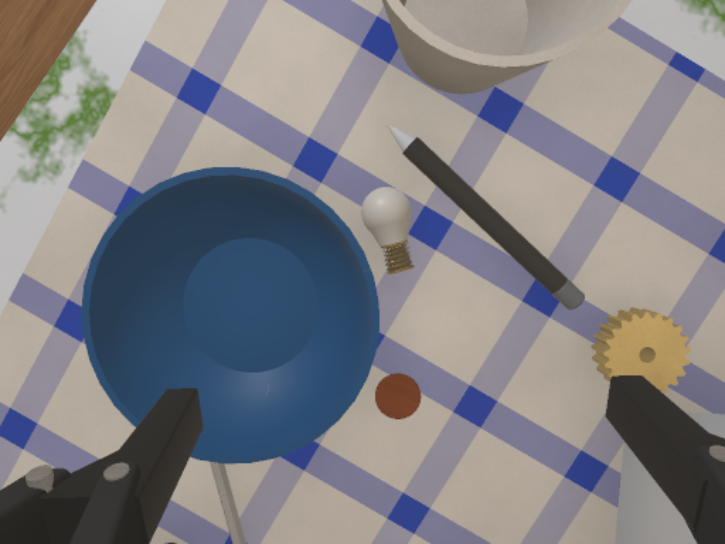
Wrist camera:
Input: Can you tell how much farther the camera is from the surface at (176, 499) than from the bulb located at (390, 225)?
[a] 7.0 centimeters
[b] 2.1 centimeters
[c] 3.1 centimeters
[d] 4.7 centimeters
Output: [c] 3.1 centimeters
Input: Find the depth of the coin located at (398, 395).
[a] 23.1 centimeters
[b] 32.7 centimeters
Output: [a] 23.1 centimeters
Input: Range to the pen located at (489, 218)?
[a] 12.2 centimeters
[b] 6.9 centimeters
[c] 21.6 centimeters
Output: [c] 21.6 centimeters
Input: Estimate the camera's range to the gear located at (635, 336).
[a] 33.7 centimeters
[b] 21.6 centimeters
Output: [b] 21.6 centimeters
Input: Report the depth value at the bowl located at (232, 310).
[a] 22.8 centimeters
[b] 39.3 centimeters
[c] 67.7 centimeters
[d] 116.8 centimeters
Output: [a] 22.8 centimeters
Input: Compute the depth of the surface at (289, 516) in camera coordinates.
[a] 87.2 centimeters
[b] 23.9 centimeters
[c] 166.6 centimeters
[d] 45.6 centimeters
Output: [b] 23.9 centimeters
